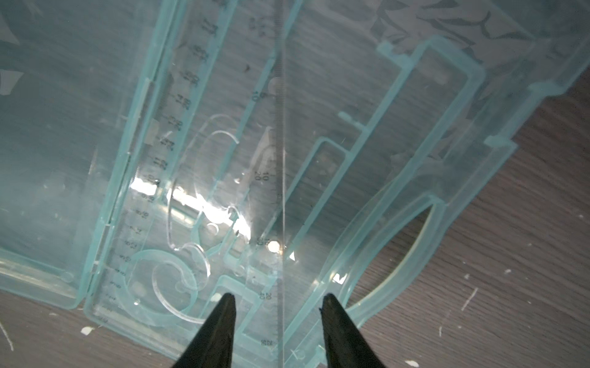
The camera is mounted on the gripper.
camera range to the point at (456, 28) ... 3.4 inches
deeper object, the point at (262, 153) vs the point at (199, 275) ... the point at (199, 275)
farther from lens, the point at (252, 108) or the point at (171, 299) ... the point at (171, 299)
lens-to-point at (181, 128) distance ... 4.2 inches
